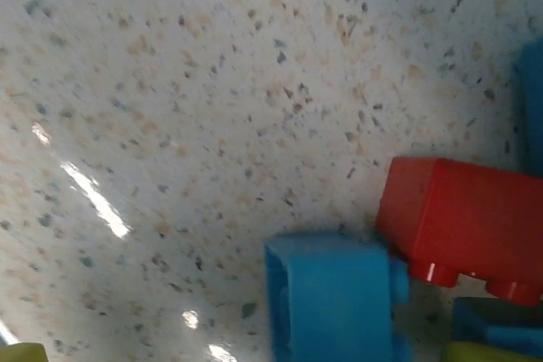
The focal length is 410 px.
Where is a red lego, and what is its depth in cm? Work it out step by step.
Pixel: (492, 225)
Opposite edges: (469, 276), (492, 168)
Size in the image = √((492 - 469)² + (276 - 168)²) = 110 px
Physical size ≈ 2.0 cm
Distance from the camera = focal length · physical size / size in the image = 410 · 2.0 / 110 = 7.5 cm
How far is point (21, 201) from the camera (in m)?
0.116
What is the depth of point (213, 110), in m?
0.107
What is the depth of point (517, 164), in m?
0.099
